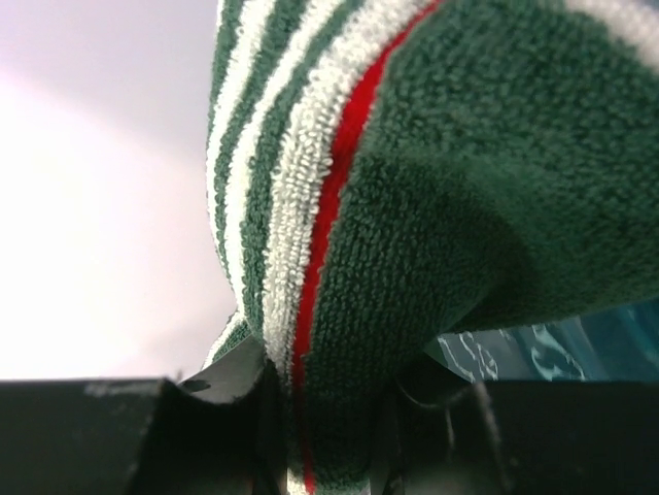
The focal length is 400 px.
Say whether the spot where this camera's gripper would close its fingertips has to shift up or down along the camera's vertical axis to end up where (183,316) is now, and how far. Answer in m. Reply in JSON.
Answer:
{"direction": "down", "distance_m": 0.113}

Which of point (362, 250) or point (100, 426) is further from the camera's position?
point (362, 250)

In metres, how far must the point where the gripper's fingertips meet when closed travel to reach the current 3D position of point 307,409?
0.066

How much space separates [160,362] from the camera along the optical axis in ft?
3.025

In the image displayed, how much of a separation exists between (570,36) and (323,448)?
9.0 cm

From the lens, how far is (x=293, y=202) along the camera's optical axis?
0.069 meters

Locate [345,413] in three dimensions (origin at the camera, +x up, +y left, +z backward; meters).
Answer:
(-0.034, -0.003, -0.085)

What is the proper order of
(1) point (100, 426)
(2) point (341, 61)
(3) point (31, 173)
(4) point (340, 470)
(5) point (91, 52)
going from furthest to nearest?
(3) point (31, 173), (5) point (91, 52), (4) point (340, 470), (2) point (341, 61), (1) point (100, 426)

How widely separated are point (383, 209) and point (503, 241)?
3.1 cm

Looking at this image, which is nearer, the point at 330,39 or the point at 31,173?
the point at 330,39

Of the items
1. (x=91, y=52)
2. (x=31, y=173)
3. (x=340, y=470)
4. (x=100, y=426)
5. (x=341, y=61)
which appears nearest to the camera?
(x=100, y=426)

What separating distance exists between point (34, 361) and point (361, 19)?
99.5 centimetres

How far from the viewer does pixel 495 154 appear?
6.7cm

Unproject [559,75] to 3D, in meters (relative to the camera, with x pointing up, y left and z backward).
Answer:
(0.027, -0.034, -0.061)

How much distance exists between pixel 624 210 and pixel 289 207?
60mm

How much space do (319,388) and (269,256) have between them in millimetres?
29

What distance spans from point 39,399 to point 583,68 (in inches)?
3.11

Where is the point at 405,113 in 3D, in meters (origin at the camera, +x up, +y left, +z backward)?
(0.021, -0.011, -0.062)

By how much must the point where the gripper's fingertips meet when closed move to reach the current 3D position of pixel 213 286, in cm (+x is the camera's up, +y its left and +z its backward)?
(-4.8, 23.3, -64.0)

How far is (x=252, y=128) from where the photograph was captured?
0.075m

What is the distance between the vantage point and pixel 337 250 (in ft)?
0.229

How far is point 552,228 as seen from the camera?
0.078 m

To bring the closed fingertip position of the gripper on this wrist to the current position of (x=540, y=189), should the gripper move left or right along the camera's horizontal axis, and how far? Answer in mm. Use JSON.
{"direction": "right", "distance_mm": 38}

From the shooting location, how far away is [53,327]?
0.755m

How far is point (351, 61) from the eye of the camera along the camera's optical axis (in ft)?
0.199

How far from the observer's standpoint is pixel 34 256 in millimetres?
634

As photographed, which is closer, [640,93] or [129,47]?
[640,93]
